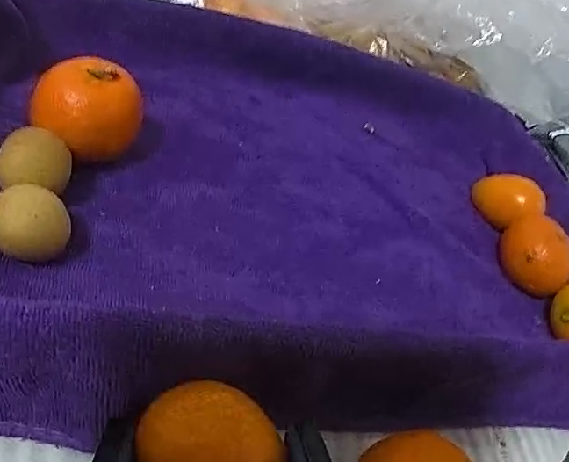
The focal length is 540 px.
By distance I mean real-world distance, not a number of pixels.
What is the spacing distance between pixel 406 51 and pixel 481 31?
5.6 cm

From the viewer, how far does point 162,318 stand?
0.115m

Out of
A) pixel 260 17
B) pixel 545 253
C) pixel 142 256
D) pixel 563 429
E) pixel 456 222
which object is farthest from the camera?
pixel 260 17

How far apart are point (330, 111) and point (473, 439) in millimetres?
195

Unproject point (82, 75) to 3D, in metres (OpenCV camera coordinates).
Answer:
(-0.069, -0.056, 0.175)

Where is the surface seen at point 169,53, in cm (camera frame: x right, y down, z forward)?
(-5.7, -9.4, 26.8)

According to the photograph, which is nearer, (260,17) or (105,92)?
(105,92)

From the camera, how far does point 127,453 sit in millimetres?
96

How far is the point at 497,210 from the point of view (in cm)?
27.2

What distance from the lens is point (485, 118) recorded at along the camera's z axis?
13.42 inches

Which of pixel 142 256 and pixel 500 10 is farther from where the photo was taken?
pixel 500 10

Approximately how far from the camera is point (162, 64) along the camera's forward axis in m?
0.267

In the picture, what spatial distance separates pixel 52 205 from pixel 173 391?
6.9 cm

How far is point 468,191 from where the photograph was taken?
30.0cm

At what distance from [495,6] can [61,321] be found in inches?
13.32

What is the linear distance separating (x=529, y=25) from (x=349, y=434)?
12.12 inches

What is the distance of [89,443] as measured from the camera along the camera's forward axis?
0.387 ft

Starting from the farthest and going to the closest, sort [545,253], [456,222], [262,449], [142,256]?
[456,222] → [545,253] → [142,256] → [262,449]

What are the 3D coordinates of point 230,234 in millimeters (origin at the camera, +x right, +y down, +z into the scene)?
(-19, 1, 194)

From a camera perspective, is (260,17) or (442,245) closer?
(442,245)

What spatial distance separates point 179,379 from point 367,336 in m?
0.050

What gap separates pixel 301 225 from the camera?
21.4 centimetres

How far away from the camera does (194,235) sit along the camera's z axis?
0.610 ft
